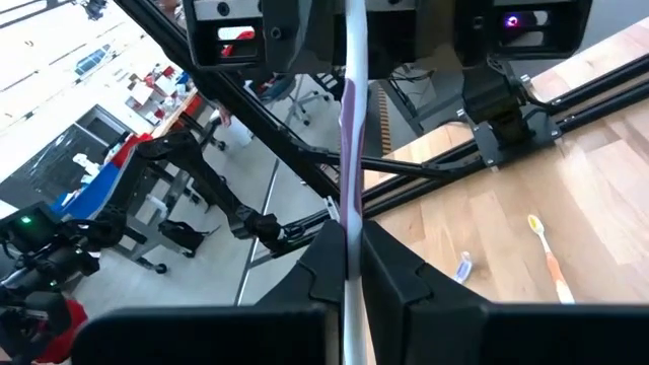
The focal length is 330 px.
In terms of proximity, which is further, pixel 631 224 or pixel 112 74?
pixel 112 74

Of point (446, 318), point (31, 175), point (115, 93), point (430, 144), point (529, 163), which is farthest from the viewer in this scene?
point (115, 93)

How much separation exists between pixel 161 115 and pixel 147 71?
26.78 inches

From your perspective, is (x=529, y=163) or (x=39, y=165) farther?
(x=39, y=165)

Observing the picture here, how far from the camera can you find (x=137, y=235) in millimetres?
3455

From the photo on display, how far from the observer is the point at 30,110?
384.5 centimetres

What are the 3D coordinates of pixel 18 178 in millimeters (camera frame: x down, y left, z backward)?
(-11, 3403, -3647)

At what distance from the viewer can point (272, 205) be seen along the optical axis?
309.0cm

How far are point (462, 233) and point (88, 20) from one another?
5.49 m

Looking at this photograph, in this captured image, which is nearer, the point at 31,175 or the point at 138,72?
the point at 31,175

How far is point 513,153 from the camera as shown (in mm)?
577

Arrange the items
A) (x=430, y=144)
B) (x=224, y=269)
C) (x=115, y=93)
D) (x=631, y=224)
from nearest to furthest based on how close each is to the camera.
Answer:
(x=631, y=224) → (x=430, y=144) → (x=224, y=269) → (x=115, y=93)

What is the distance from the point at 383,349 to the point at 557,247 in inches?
19.29

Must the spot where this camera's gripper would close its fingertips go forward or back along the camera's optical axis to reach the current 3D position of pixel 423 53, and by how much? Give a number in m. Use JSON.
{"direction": "forward", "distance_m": 0.048}

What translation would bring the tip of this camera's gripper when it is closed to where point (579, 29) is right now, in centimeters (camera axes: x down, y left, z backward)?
(-8.1, -9.6, -2.6)

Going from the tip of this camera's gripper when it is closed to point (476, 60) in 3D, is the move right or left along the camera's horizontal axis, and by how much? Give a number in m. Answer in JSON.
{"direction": "right", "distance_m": 0.061}

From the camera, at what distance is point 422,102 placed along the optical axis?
6.811 ft

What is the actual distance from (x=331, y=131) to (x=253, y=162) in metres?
1.38

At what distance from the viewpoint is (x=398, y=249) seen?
82 millimetres

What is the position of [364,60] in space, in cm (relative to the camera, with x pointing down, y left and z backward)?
(-3.7, -1.3, -10.3)

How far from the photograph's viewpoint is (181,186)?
4060 mm

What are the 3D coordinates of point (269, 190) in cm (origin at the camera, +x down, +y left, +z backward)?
(10.2, 55.0, -335.8)

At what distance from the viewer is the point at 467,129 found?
71.2 cm

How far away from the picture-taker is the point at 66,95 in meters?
4.06

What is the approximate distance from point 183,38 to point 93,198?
329.8 centimetres

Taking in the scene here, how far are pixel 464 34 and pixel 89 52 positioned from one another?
542.7 cm

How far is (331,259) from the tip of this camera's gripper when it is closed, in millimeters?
34
